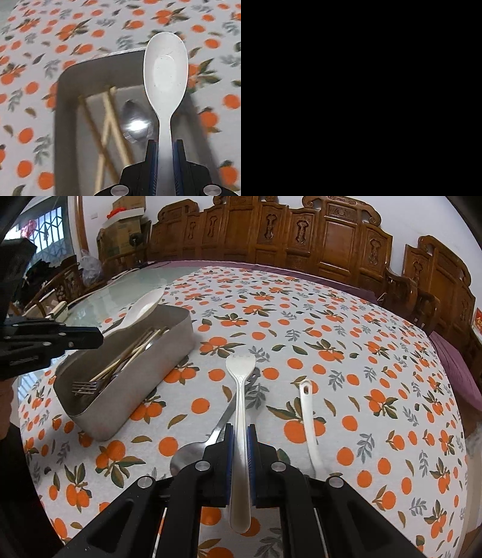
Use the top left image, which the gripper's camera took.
Query: Need depth of the open metal utensil box seen at (x=63, y=134) from the camera. Tell me briefly.
Result: Estimated at 0.204 meters.
Query: Estimate the distance from the camera to the white plastic spoon seen at (x=166, y=76). Tell me briefly.
Result: Around 0.157 meters.
Query: Depth of the metal spoon seen at (x=135, y=122) from the viewer? Tell me briefly.
Result: Around 0.217 meters.
Query: Tell me which of pixel (x=153, y=5) and pixel (x=212, y=76) sits nearer to the lens. Answer in a sentence.
Result: Pixel (x=212, y=76) is in front.
Query: What's the depth to pixel (x=120, y=190)? Tell me briefly.
Result: Around 0.081 meters.
Query: How far is pixel (x=16, y=69) from me, looking through this camera? Answer in a sentence.
Result: I'd say 0.337 meters.
Query: What's the range from the camera to pixel (x=51, y=117)? Tell me briefly.
Result: About 0.265 meters.
